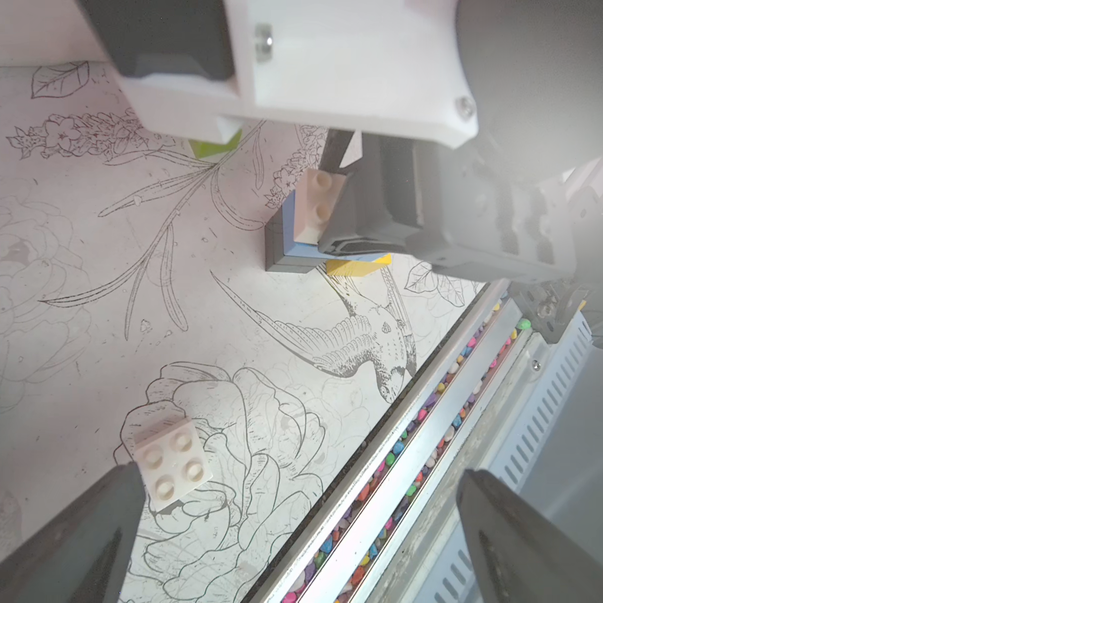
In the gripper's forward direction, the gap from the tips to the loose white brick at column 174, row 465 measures six centimetres.
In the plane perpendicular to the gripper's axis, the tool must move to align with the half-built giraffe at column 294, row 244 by zero centimetres left and three centimetres up.
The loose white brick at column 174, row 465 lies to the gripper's left.
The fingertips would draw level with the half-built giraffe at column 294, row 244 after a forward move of eleven centimetres.
